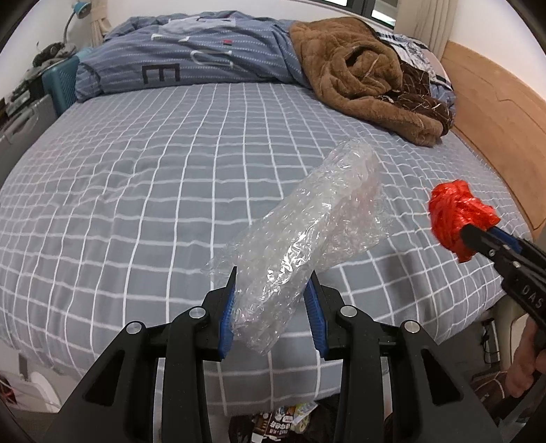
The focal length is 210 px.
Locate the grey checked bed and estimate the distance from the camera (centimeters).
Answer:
(134, 189), 27.7 centimeters

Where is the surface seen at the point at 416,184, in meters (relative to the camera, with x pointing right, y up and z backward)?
(0.319, 0.082, -0.396)

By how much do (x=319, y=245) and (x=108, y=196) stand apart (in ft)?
1.07

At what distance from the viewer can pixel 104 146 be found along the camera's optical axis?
34.3 centimetres

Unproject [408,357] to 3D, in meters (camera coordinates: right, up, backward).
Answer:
(0.042, -0.042, -0.046)

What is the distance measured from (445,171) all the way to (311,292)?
649 mm

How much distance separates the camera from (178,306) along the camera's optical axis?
0.19 metres

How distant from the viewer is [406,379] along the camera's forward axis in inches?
1.64

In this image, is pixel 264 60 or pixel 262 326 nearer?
pixel 262 326

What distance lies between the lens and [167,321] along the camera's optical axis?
0.17m

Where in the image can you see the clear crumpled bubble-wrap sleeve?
(308, 234)

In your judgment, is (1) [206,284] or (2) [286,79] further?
(2) [286,79]

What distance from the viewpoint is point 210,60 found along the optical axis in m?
0.58

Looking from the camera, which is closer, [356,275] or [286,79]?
[356,275]

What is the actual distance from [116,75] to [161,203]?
74.5 cm

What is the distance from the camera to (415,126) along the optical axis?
1.643 ft

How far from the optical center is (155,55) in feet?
1.68

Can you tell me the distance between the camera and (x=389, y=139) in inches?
20.59

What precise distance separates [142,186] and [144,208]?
0.162 feet
